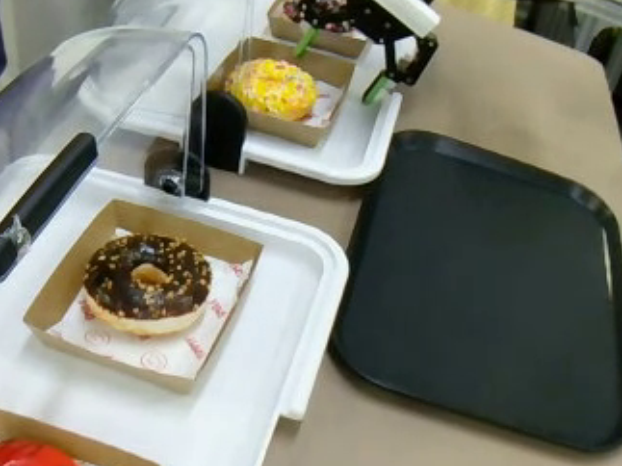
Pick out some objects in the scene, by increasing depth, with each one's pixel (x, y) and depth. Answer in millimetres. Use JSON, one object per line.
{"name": "white printed paper", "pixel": [176, 355], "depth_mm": 486}
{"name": "brown cardboard box", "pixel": [60, 291], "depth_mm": 494}
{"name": "chocolate donut", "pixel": [135, 284], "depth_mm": 499}
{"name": "yellow donut", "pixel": [280, 89], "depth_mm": 683}
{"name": "white printed paper", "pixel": [328, 99], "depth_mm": 736}
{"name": "brown cardboard box", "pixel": [337, 72], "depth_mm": 750}

